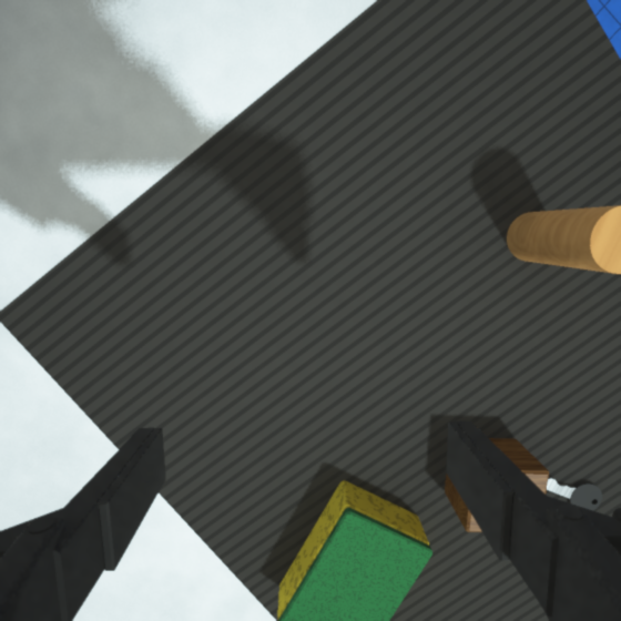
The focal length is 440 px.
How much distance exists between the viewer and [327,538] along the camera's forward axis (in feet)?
0.871

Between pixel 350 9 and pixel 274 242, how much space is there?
5.25 inches

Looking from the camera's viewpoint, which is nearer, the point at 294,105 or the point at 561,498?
the point at 294,105

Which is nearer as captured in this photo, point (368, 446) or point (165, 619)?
point (368, 446)

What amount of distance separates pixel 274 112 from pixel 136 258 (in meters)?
0.117

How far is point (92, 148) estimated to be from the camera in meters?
0.253

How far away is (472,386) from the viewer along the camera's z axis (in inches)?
11.14

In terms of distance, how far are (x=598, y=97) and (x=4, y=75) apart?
1.092 ft

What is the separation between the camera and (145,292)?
268mm

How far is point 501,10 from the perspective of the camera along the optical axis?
0.244 meters

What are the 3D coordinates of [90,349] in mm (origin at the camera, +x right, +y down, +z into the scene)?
(-135, 24, 273)

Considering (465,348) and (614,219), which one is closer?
(614,219)

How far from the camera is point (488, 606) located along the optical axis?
1.025 feet

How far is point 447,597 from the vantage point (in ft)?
1.019

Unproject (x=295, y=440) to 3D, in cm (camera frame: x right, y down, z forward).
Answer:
(-1.0, 8.4, 28.7)

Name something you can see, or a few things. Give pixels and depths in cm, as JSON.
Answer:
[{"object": "cylinder", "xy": [569, 237], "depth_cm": 20.4}, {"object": "key", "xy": [578, 492], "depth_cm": 29.4}, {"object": "sponge", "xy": [355, 561], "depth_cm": 26.4}]

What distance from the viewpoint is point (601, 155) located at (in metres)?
0.259

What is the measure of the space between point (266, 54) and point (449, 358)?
208 mm
